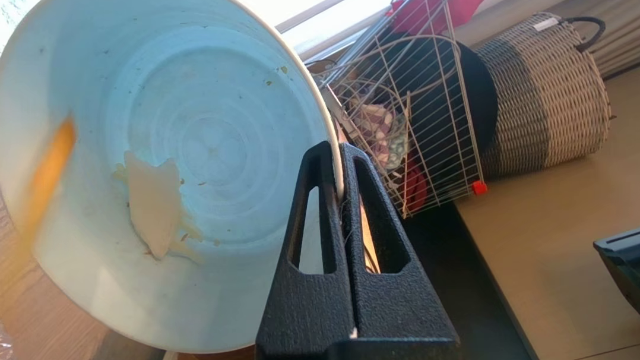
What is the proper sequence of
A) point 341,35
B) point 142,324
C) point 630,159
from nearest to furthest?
1. point 142,324
2. point 630,159
3. point 341,35

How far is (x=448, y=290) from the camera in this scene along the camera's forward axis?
3.050 feet

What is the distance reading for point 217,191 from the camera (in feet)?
0.55

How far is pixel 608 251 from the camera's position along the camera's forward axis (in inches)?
27.57

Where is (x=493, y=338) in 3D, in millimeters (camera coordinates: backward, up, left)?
(-795, -321, -350)

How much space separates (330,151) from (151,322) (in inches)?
3.88

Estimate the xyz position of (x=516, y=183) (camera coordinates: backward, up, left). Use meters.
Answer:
(-1.070, -0.009, -0.537)

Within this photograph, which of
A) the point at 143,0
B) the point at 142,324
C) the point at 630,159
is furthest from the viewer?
the point at 630,159

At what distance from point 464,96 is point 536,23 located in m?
0.30

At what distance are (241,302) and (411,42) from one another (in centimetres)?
84.4

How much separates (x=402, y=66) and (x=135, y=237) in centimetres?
84.4

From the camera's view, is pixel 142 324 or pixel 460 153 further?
pixel 460 153

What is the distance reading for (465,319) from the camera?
85.0cm

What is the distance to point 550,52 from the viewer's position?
3.039 ft

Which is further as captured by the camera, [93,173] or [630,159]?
[630,159]

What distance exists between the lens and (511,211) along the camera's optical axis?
1009 mm

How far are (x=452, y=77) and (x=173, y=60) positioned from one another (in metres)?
0.85

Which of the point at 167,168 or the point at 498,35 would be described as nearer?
the point at 167,168

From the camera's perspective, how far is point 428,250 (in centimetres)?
104.6

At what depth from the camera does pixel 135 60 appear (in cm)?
14.4

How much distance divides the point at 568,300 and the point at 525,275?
9.6 centimetres

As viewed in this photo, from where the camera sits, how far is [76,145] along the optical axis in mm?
149

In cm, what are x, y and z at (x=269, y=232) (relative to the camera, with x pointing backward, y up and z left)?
(-16.4, -2.2, 2.2)
